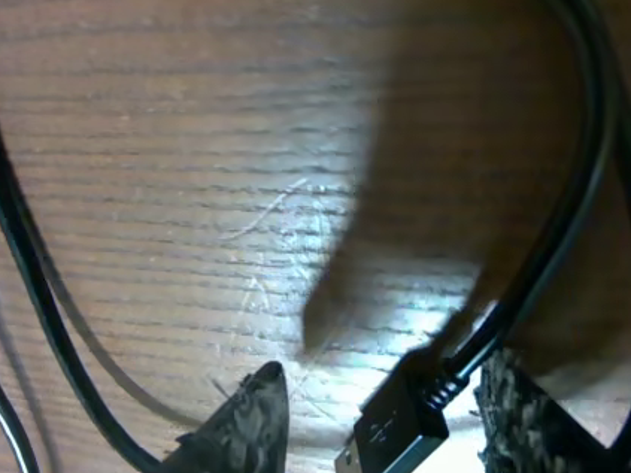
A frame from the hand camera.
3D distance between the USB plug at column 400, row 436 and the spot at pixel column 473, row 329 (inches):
1.0
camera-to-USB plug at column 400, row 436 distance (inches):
3.6
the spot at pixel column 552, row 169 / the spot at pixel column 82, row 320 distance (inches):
4.4
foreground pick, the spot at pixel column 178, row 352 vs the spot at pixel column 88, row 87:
spot at pixel column 88, row 87
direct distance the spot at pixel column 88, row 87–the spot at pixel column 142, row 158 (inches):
0.6
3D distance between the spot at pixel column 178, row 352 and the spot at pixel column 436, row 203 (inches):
2.9
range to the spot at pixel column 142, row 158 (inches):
4.0
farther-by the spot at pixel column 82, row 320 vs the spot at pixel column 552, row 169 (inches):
2.1
